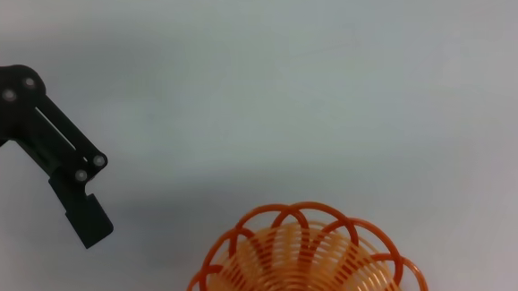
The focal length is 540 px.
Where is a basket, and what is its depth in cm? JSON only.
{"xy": [303, 275], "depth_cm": 29.0}
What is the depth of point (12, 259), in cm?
30.3
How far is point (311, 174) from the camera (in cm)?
34.2
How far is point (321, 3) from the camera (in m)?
0.422
